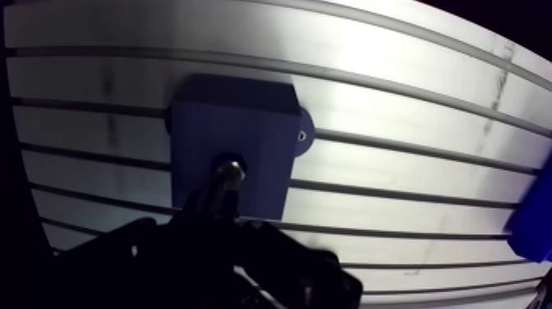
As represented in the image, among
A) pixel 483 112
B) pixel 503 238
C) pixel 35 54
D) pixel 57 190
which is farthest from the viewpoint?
pixel 503 238

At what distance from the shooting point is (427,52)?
220 mm

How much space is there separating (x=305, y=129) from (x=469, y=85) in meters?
0.154

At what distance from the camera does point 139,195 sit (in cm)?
28.2

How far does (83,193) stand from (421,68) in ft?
1.122

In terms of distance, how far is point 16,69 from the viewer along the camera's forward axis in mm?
214

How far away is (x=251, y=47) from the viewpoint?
22.0cm

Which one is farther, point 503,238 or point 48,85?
point 503,238

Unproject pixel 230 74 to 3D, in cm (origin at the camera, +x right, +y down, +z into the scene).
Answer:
(-3.2, -6.7, 23.0)

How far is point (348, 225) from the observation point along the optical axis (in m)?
0.302

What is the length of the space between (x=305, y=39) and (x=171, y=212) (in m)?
0.200

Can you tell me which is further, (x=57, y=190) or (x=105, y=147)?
(x=57, y=190)

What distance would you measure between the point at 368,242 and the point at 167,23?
28.1 centimetres

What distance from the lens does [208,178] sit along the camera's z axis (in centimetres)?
19.1

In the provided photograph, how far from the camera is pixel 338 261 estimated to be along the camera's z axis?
1.071ft

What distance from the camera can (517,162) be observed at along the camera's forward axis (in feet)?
0.886

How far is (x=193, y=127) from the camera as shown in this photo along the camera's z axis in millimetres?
176

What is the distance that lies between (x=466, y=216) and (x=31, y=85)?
0.471 m

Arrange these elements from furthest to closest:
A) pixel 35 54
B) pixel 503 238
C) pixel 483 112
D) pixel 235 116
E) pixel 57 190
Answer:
pixel 503 238 > pixel 57 190 > pixel 483 112 > pixel 35 54 > pixel 235 116

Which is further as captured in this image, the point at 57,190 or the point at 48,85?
the point at 57,190

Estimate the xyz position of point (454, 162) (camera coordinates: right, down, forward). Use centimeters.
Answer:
(17.7, -0.1, 27.0)

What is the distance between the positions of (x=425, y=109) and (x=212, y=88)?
0.175 m

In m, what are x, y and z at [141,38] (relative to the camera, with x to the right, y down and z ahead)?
(-0.100, -0.096, 0.213)
